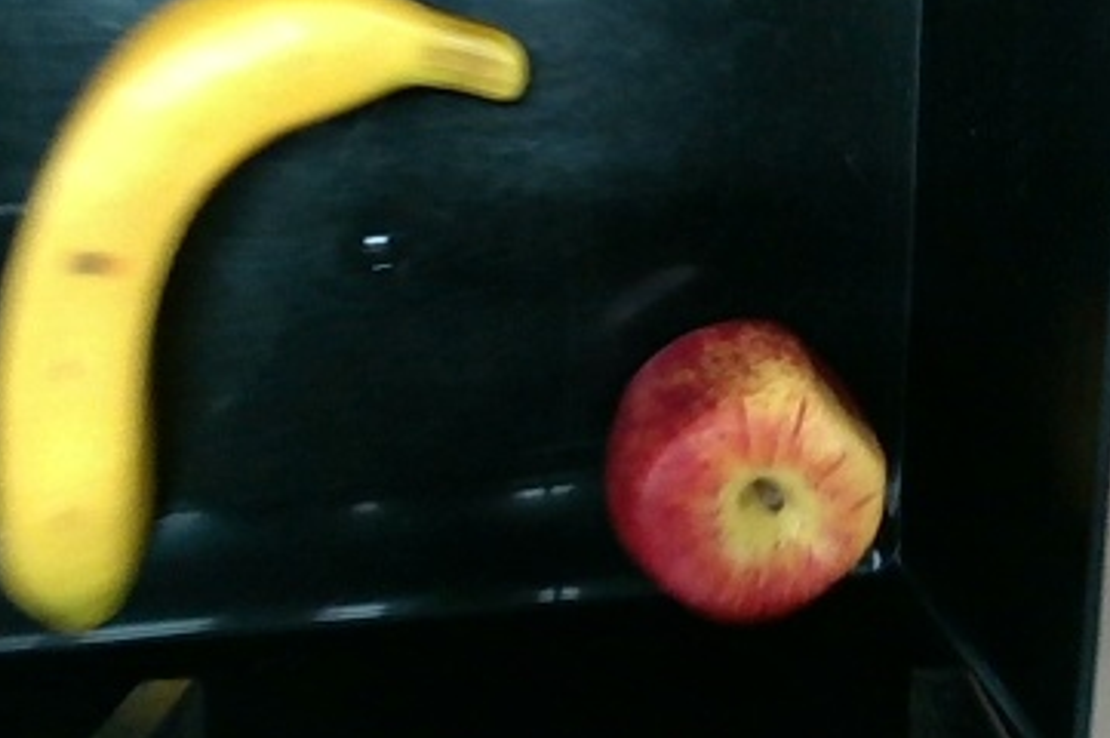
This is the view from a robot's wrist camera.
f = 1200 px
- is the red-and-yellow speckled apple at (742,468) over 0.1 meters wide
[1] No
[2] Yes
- 1
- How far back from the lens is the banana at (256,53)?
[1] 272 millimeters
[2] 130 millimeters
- 1
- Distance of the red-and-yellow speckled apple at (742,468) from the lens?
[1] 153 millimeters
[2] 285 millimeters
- 2
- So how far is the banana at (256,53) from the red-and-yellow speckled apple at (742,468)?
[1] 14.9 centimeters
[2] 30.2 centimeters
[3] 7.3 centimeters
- 1
